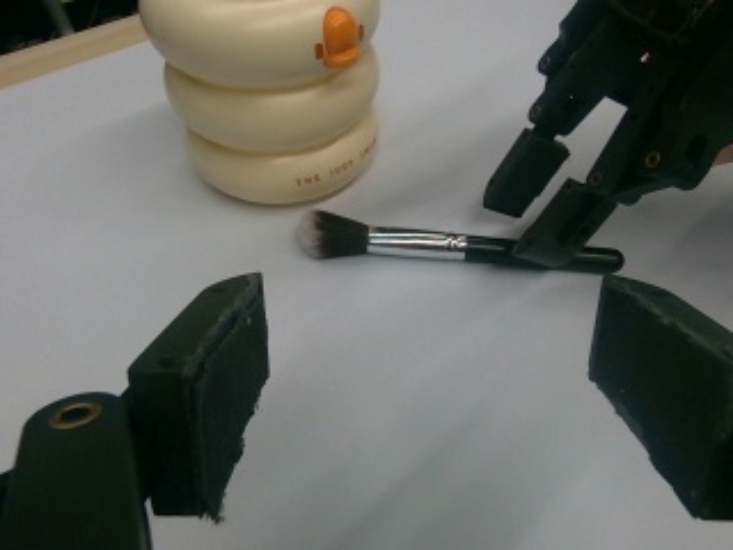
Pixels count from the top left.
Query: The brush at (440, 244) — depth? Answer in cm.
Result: 23.3 cm
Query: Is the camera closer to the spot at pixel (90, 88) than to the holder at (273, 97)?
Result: nope
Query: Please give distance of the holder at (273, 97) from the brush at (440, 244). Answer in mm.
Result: 98 mm
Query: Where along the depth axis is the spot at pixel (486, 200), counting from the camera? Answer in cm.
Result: 23.3 cm
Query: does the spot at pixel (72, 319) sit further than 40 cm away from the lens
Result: nope
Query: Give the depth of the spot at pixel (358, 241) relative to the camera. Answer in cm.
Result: 23.3 cm
